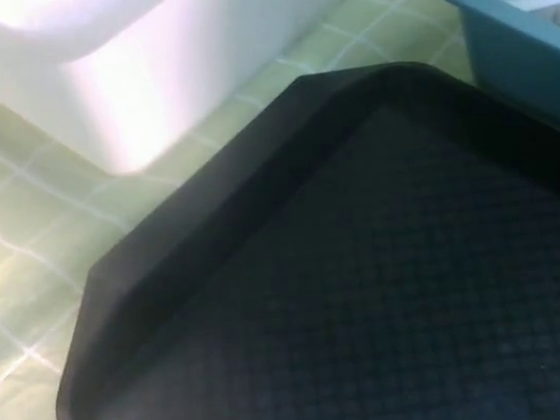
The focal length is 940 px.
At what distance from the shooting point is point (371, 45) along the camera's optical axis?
602 millimetres

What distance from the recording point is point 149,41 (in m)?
0.493

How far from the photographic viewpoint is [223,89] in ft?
1.888

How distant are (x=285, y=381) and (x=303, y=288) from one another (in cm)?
5.5

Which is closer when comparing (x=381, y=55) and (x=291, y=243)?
(x=291, y=243)

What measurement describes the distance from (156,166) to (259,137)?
0.233ft

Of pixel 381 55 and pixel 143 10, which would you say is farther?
pixel 381 55

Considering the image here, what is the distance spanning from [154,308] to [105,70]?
0.119 metres

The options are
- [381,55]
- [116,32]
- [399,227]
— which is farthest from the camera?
[381,55]

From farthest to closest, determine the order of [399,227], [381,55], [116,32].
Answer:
[381,55] > [399,227] > [116,32]

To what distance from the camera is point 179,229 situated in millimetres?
492

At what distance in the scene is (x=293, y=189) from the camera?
532 millimetres

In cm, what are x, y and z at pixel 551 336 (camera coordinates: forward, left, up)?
(46.2, -13.7, -6.4)

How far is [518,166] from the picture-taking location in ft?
1.735

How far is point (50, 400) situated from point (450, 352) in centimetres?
19.7

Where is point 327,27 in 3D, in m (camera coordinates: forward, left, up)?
(0.614, -0.031, 0.116)

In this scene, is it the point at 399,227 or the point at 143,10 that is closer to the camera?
the point at 143,10

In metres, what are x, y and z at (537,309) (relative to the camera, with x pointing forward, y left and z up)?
(0.472, -0.133, -0.051)

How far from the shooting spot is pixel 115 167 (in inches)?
21.69

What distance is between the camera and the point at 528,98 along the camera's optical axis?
540mm

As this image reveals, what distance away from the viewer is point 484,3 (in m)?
0.485

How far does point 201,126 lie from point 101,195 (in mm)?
71

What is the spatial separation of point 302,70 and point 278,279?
0.512 ft
